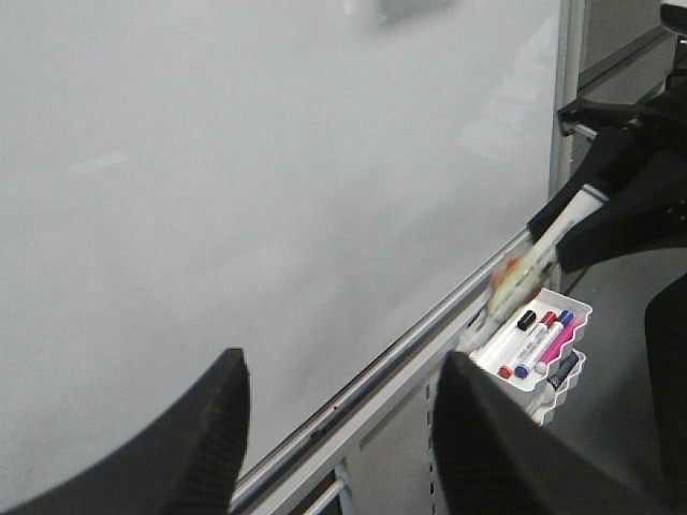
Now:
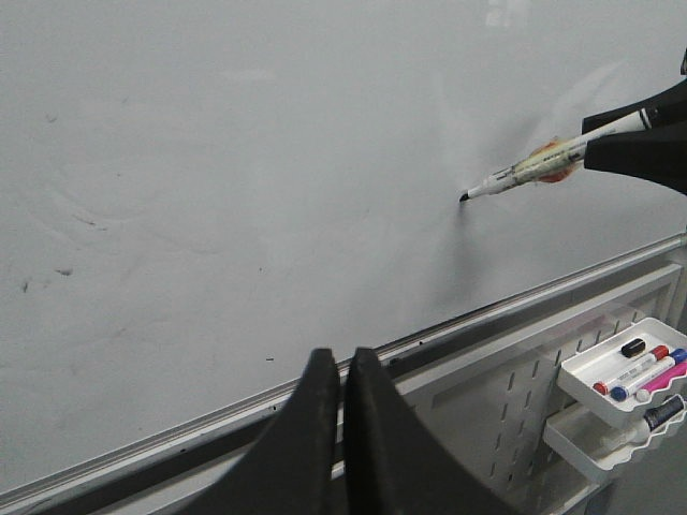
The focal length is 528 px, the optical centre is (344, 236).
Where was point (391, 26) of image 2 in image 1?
[223, 166]
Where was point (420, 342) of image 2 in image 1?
[334, 407]
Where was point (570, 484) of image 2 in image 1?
hidden
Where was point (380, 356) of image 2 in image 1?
[297, 439]
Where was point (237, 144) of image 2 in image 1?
[92, 336]
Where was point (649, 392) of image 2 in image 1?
[546, 364]
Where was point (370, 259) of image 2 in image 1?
[263, 366]
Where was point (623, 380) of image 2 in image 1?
[522, 357]
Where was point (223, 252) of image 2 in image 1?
[108, 433]
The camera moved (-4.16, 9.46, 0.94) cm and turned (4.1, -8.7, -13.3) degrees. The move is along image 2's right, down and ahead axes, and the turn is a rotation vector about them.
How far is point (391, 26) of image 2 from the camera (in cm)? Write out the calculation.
Same point in image 1: (223, 166)
Lens distortion: small
With the camera's turn undone = (223, 166) rotated by (-4.1, 8.7, 13.3) degrees = (319, 189)
Shift in y = 189 - 26 = 163 px
Pixels from centre = 189 - 236 = -47 px
Depth = (focal length * move down - pixels from centre * move ahead) / shift = (528 * 9.46 - (-47) * 0.94) / 163 = (4994.88 - (-44.18)) / 163 = 5039.06 / 163 = 30.9 cm
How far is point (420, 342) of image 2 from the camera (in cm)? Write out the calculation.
Same point in image 1: (334, 407)
Lens distortion: small
With the camera's turn undone = (334, 407) rotated by (-4.1, 8.7, 13.3) degrees = (370, 452)
Shift in y = 452 - 342 = 110 px
Pixels from centre = 452 - 236 = 216 px
Depth = (focal length * move down - pixels from centre * move ahead) / shift = (528 * 9.46 - 216 * 0.94) / 110 = (4994.88 - 203.04) / 110 = 4791.84 / 110 = 43.6 cm
